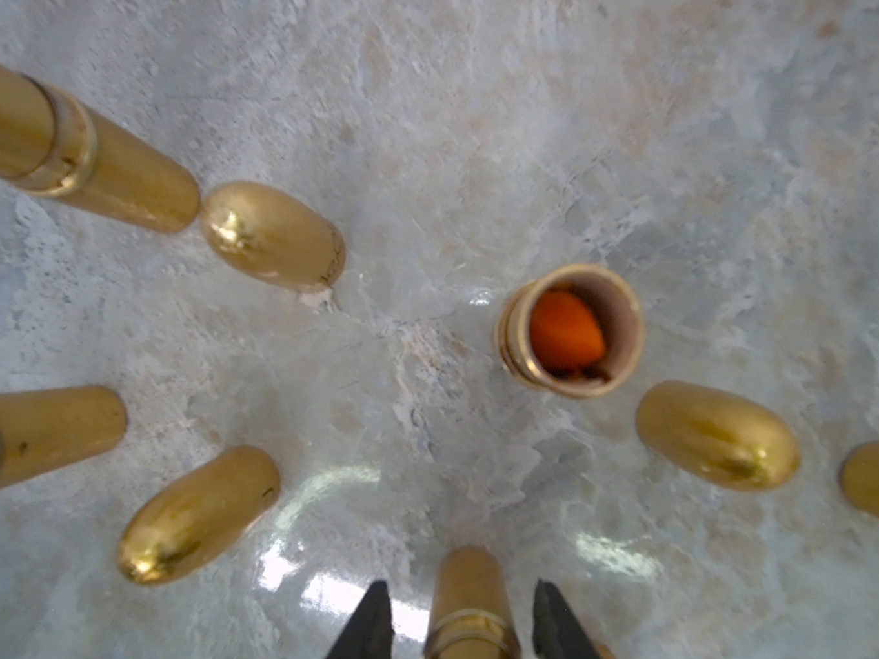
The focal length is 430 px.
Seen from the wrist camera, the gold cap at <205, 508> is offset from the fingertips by 5.7 centimeters left.
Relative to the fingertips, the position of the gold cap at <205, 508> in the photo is higher.
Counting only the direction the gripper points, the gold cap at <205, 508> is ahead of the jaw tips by 0.6 centimeters.
